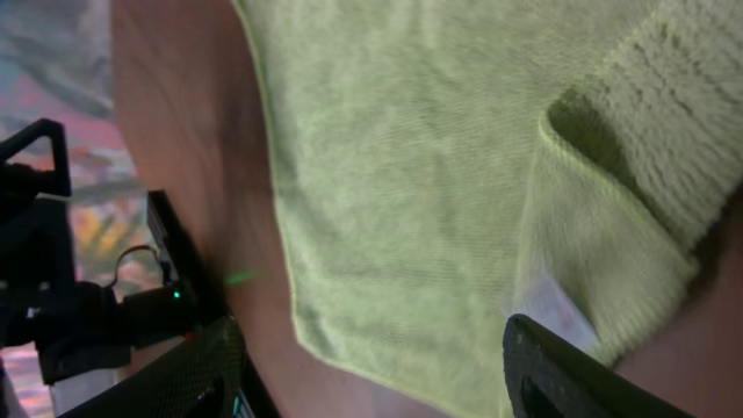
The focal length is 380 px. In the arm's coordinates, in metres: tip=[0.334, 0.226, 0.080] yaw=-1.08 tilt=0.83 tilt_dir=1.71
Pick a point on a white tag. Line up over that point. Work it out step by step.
White tag: at (548, 307)
Spot straight below the gripper: (520, 267)
Offset right in the image: about 0.013 m
Offset up in the image: about -0.012 m
Image right, in the arm's axes = (cos(yaw), sin(yaw)) = (cos(-1.08), sin(-1.08)) = (0.471, -0.882)
Image up, in the arm's axes = (-sin(yaw), cos(yaw)) = (0.882, 0.471)
Move = offset right * image right + offset up * image up = 0.013 * (0.471, -0.882) + (-0.012) * (0.882, 0.471) = (-0.004, -0.017) m
New position = tip + move = (0.334, 0.226) + (-0.004, -0.017) = (0.330, 0.209) m
Length of the move = sqrt((-0.004)^2 + (-0.017)^2) = 0.017 m
Lined up before the move (within 0.02 m)? 0.017 < 0.02, so yes
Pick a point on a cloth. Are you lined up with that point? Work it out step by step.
Cloth: at (504, 132)
Spot straight below the gripper: (520, 267)
Offset right in the image: about -0.013 m
Offset up in the image: about 0.054 m
Image right, in the arm's axes = (cos(yaw), sin(yaw)) = (cos(-1.08), sin(-1.08)) = (0.471, -0.882)
Image up, in the arm's axes = (-sin(yaw), cos(yaw)) = (0.882, 0.471)
Move = offset right * image right + offset up * image up = -0.013 * (0.471, -0.882) + 0.054 * (0.882, 0.471) = (0.042, 0.037) m
New position = tip + move = (0.334, 0.226) + (0.042, 0.037) = (0.376, 0.263) m
Length of the move = sqrt(0.042^2 + 0.037^2) = 0.056 m
Lined up (within 0.02 m)? 0.056 >= 0.02, so no
